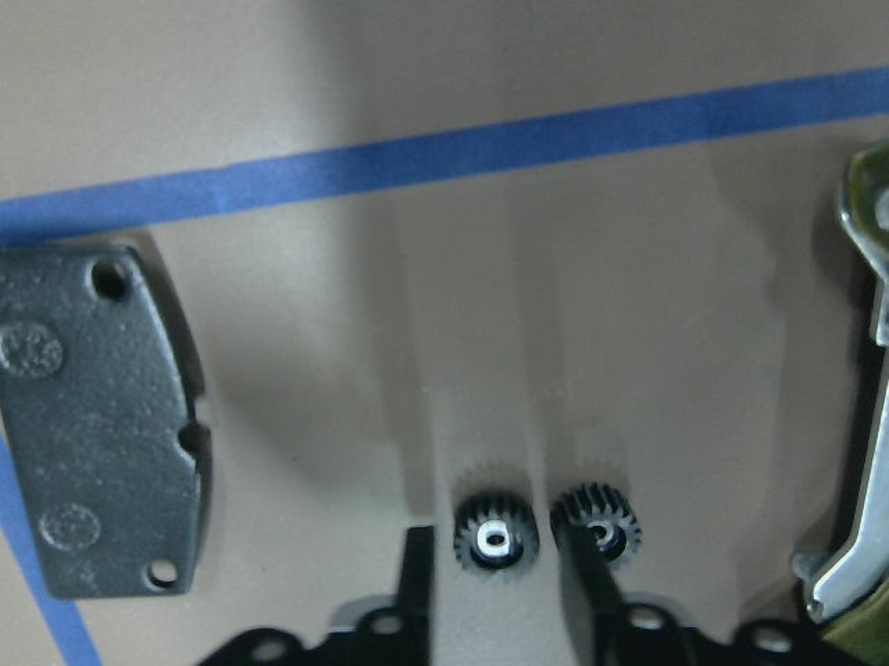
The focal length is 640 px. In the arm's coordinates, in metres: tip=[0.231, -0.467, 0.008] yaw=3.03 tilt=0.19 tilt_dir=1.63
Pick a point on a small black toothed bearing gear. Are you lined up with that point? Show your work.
Small black toothed bearing gear: pixel (495, 532)
Where the gripper would land: (494, 546)
Offset right in the picture ≈ 0.000 m
Offset up in the picture ≈ 0.004 m
Picture right, in the arm's axes = (cos(yaw), sin(yaw)) = (cos(3.03), sin(3.03)) = (-0.994, 0.111)
Picture up, in the arm's axes = (-sin(yaw), cos(yaw)) = (-0.111, -0.994)
Move = offset right × picture right + offset up × picture up = 0.000 × (-0.994, 0.111) + 0.004 × (-0.111, -0.994) = (0.000, -0.004) m
New position = tip + move = (0.231, -0.467) + (0.000, -0.004) = (0.231, -0.471) m
Distance to move = √(0.000² + (-0.004)²) = 0.004 m
Lined up (within 0.02 m)? 0.004 < 0.02, so yes
